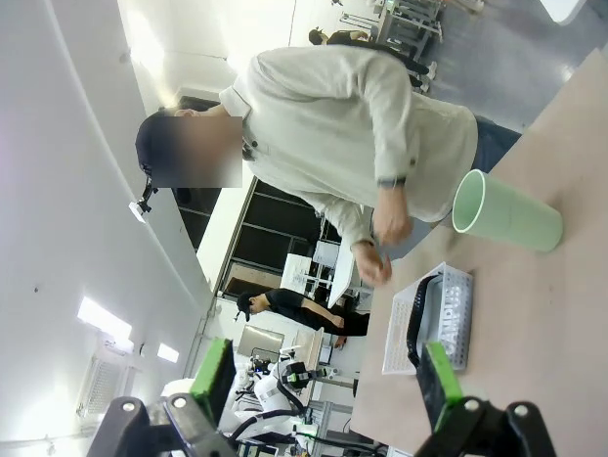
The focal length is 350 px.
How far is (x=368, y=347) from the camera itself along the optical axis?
49.15 inches

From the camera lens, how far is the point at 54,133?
1553mm

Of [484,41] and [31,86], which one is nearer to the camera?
[31,86]

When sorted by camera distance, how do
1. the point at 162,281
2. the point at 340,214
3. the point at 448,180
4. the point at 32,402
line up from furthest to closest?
the point at 162,281 → the point at 32,402 → the point at 340,214 → the point at 448,180

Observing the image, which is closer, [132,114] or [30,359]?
[30,359]

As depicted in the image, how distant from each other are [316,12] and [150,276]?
3382 mm

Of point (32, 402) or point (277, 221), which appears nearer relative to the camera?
point (32, 402)

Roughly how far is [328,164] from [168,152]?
393 millimetres

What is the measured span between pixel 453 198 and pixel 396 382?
0.519 meters

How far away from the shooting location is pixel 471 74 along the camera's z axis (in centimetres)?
250.5

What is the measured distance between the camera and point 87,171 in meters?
1.951

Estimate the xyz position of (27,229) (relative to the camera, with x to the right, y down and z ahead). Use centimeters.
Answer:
(-148.2, -0.5, 149.3)

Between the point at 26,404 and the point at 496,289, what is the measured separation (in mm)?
2447

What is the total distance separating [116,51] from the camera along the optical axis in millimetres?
1875

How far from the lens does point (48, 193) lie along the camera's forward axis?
162.1 centimetres

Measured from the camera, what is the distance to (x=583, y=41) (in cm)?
115.5

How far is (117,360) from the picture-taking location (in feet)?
8.901

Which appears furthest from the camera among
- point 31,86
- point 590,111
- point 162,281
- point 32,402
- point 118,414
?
point 162,281

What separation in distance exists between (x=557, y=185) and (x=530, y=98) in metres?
1.633

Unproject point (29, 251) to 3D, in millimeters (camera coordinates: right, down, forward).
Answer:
(-1509, 119, 1534)

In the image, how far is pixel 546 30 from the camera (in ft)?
4.843

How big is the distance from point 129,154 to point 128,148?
57mm

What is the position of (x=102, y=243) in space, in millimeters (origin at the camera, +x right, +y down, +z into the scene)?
(-1470, 100, 2292)
